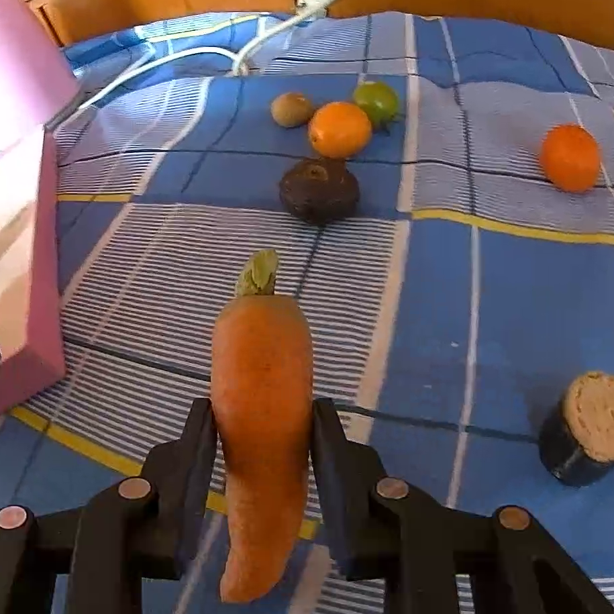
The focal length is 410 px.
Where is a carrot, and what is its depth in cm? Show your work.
Location: (261, 341)
Edges: (217, 426), (311, 426)
Apparent span = 311 - 217 = 94 px
Real span ≈ 2.5 cm
Depth = focal length * real span / apparent span = 410 * 2.5 / 94 = 10.9 cm
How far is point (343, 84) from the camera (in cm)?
27.9
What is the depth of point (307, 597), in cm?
10.8
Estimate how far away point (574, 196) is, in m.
0.179
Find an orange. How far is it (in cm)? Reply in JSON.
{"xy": [339, 129], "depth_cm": 22.6}
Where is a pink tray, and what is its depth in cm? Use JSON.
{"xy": [3, 201], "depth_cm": 32.7}
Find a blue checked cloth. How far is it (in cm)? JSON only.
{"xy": [473, 286], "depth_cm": 16.5}
